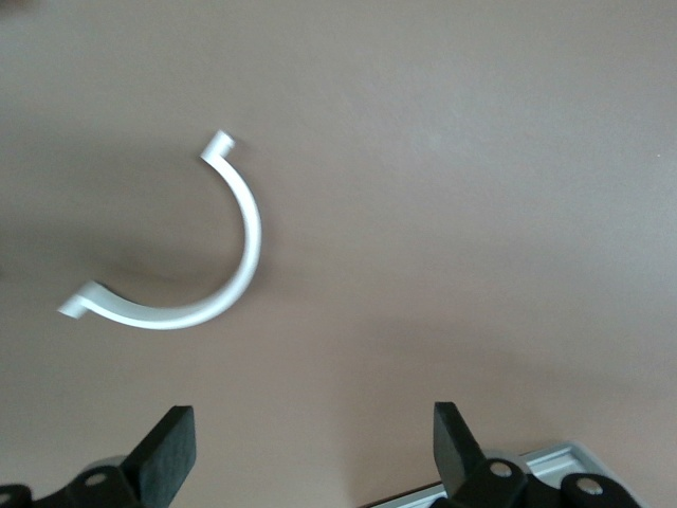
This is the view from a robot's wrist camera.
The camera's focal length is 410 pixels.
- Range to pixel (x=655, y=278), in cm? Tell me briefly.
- Its depth is about 43.8 cm.
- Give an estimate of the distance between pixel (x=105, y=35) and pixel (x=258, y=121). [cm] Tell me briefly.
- Approximately 12.0 cm.
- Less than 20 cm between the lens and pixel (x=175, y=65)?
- No.
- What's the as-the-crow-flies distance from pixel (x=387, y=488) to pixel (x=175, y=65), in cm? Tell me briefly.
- approx 47.1 cm
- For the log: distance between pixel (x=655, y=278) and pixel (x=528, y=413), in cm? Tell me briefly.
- That's roughly 20.1 cm.
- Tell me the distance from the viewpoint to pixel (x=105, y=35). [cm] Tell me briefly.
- Approximately 29.1 cm.
